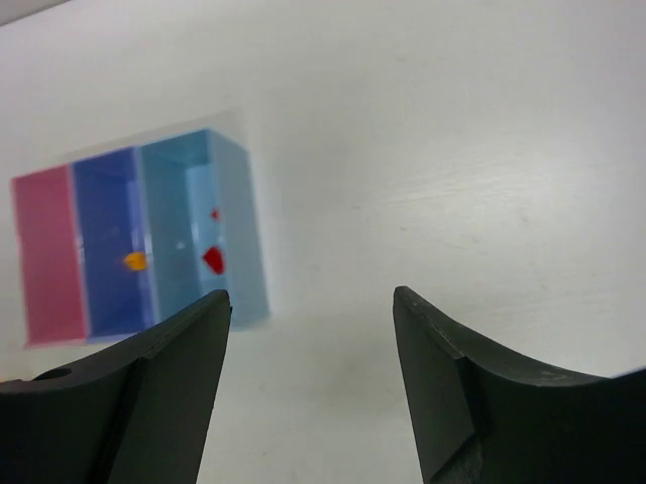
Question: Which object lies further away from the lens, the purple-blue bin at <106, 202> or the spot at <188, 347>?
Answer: the purple-blue bin at <106, 202>

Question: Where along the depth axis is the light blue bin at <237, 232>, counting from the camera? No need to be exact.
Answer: 35 centimetres

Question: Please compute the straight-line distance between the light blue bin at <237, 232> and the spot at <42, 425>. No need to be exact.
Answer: 30 centimetres

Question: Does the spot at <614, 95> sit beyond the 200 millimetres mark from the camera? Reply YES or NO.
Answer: YES

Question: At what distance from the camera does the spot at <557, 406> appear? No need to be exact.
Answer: 5 centimetres

